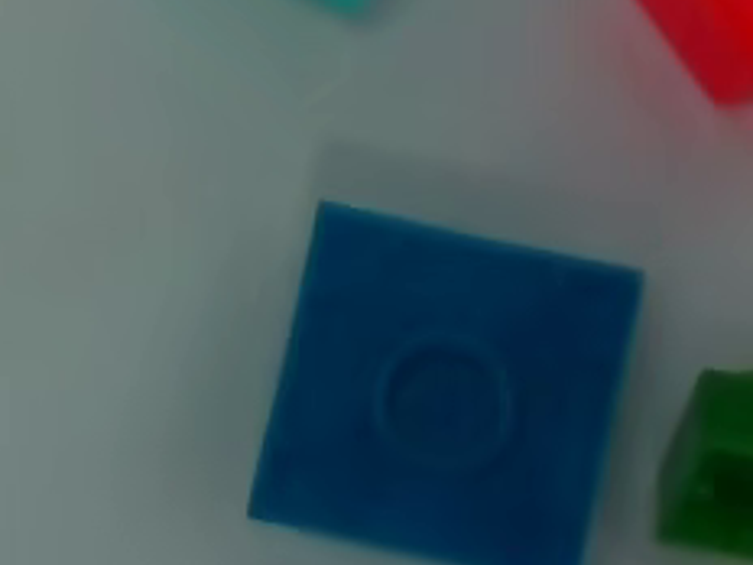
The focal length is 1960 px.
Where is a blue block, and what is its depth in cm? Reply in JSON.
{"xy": [456, 362], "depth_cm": 18.9}
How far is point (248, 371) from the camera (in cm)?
19.9
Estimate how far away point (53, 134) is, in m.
0.203
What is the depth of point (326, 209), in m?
0.189
